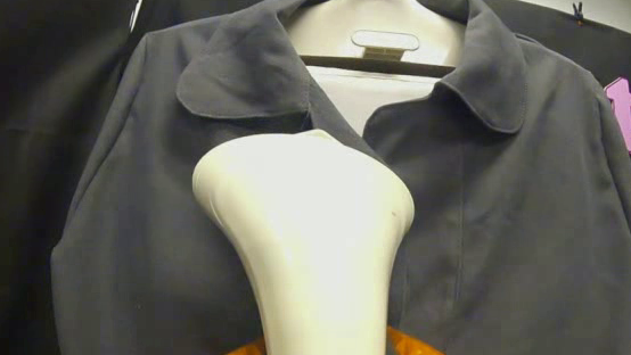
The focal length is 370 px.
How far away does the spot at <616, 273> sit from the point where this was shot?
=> 206 mm
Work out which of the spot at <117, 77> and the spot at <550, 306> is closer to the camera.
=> the spot at <550, 306>
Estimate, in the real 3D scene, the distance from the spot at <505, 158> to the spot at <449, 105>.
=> 57 mm
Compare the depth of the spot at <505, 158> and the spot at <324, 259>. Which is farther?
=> the spot at <505, 158>
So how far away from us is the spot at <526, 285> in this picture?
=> 213 mm
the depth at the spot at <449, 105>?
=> 231 mm
